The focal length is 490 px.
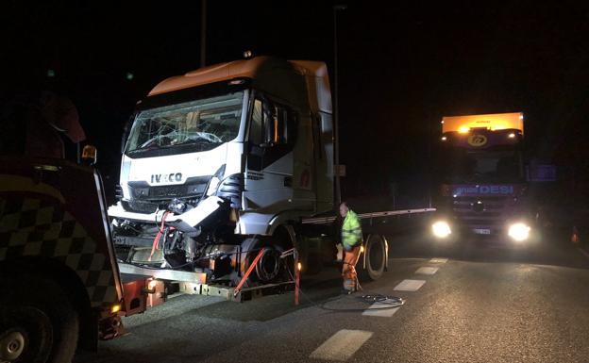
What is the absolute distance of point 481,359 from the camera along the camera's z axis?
15.3 feet

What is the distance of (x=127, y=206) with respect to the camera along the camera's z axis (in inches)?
256

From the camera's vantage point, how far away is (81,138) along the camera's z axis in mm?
5180

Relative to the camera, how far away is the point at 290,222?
6980 mm

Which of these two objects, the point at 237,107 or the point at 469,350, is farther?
the point at 237,107

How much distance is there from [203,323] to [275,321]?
2.94 ft

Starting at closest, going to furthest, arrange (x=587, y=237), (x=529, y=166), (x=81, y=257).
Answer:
(x=81, y=257)
(x=529, y=166)
(x=587, y=237)

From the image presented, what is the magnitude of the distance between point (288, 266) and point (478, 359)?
9.25 feet

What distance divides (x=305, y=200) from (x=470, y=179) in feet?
23.1

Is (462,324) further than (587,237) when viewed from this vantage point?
No

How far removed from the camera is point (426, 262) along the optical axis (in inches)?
442

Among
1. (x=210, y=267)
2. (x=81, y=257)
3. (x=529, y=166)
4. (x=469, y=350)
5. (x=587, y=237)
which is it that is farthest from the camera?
(x=587, y=237)

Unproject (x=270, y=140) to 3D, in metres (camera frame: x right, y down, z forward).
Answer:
(-0.31, -0.52, 6.29)

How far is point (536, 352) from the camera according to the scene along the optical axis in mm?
4902

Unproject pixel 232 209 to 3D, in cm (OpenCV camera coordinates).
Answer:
(-73, 33, 580)

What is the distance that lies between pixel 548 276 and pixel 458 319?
411 centimetres

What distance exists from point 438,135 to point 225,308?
891cm

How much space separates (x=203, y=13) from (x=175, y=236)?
355 inches

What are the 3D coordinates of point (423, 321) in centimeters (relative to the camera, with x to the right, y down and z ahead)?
(158, 173, 605)

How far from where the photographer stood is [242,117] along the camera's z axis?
6055mm

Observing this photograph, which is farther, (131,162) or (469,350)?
(131,162)

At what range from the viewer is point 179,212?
5.69 meters

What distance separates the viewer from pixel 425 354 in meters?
4.84
